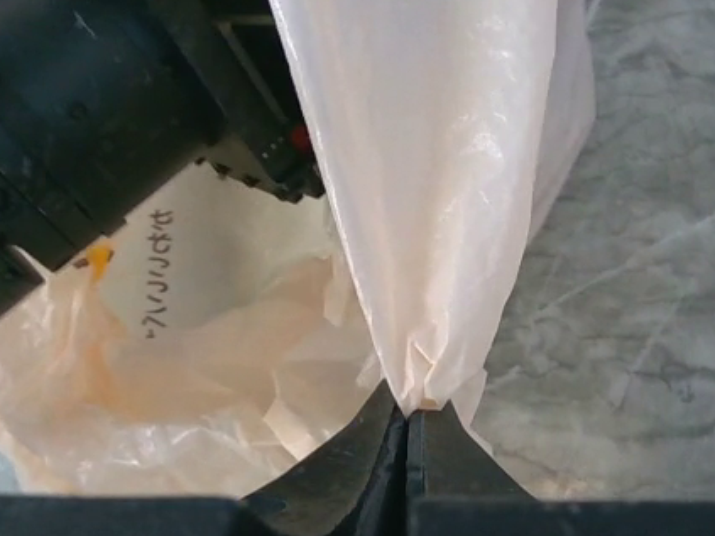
The z-distance from the camera to the spot at pixel (0,78) is 15 centimetres.
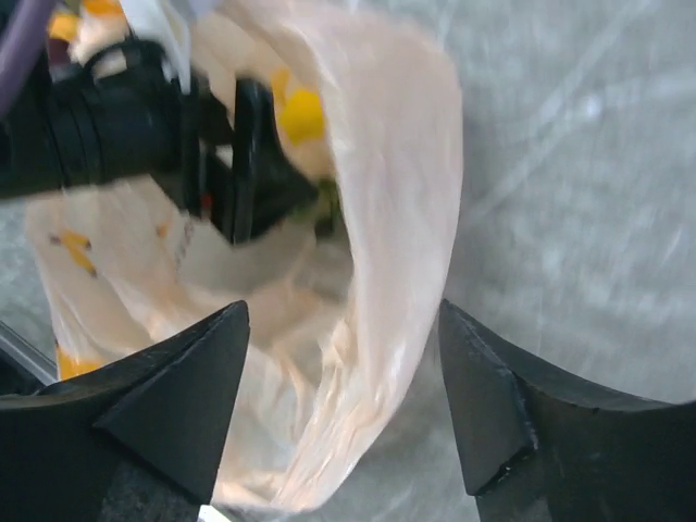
The z-distance from the camera to the spot at pixel (536,129) is 37 centimetres.
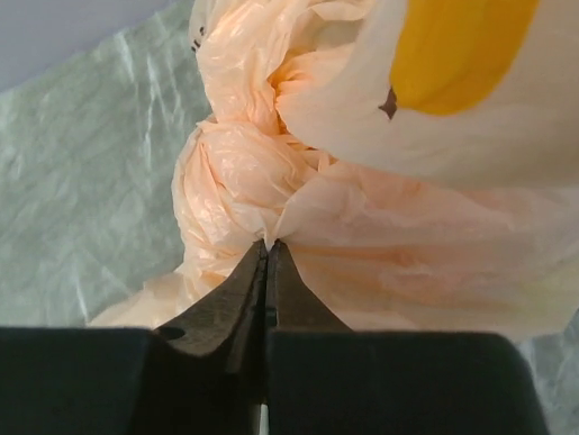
The z-distance from the camera to the spot at pixel (144,243) is 22 centimetres.
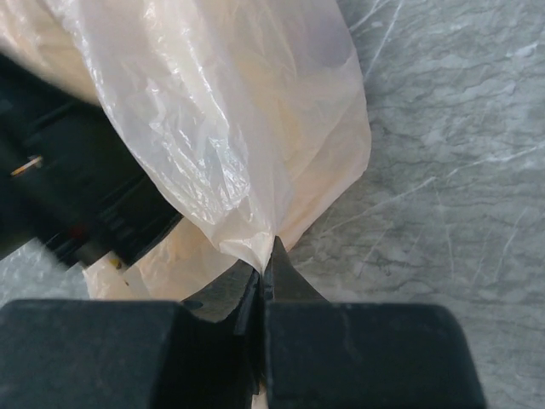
The z-distance from the camera to the spot at pixel (236,383) is 7 centimetres.
